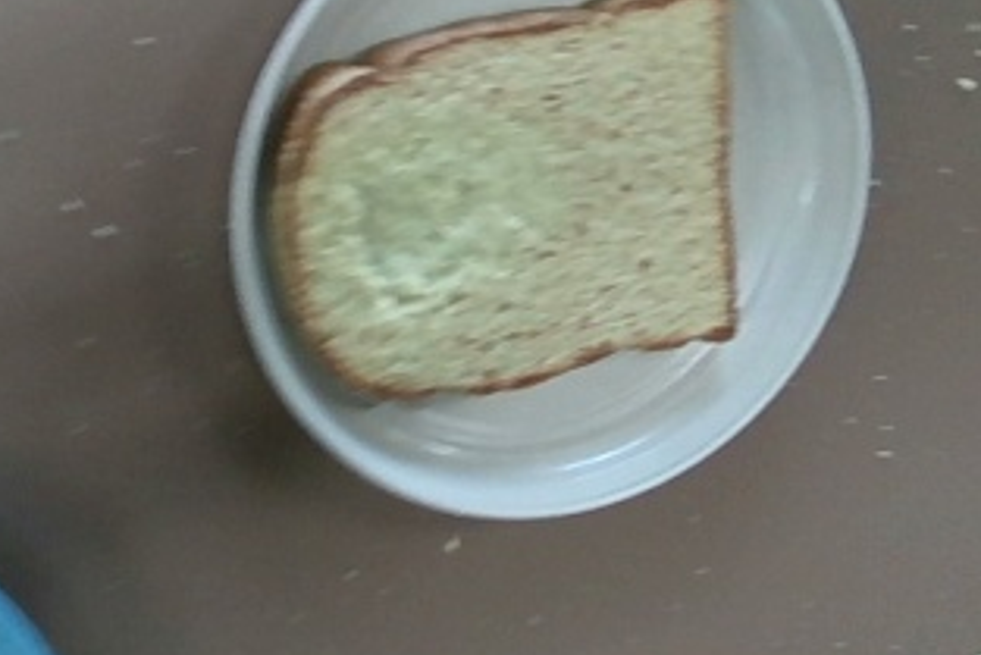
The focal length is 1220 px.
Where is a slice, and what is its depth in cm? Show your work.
Location: (499, 214)
Edges: (479, 21), (554, 374)
Apparent size = √((554 - 479)² + (374 - 21)²) = 361 px
Actual size ≈ 10.9 cm
Distance = focal length · actual size / apparent size = 1220 · 10.9 / 361 = 36.8 cm
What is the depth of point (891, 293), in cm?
42.1
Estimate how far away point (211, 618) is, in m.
0.390
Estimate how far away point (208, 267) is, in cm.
35.8
